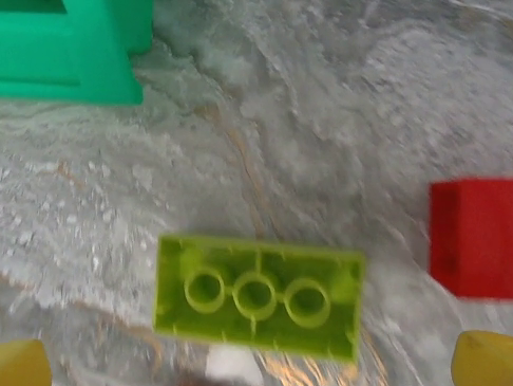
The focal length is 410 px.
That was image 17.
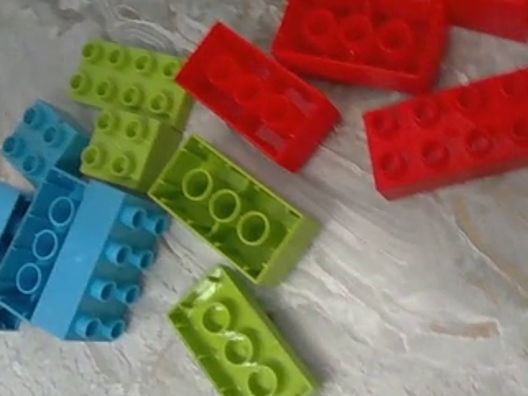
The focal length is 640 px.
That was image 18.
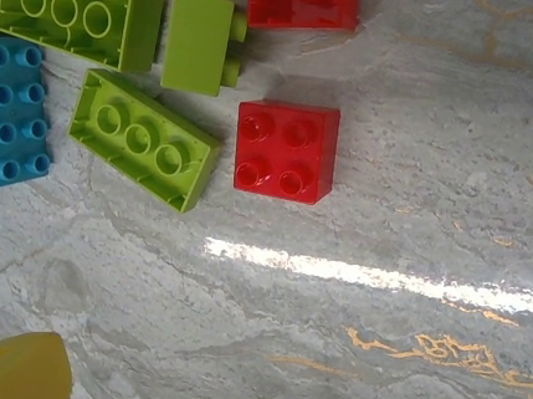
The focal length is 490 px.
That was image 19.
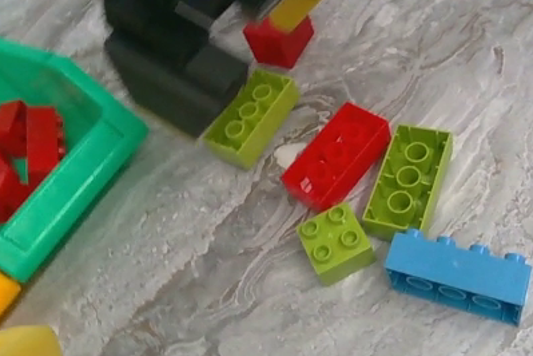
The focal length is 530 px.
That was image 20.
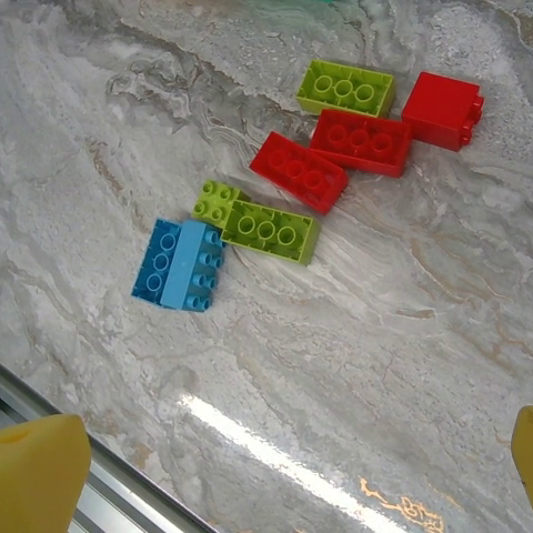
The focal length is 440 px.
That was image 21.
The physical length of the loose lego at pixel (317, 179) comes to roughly 6.7 centimeters.
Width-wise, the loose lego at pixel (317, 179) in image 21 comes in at 3.4 centimeters.
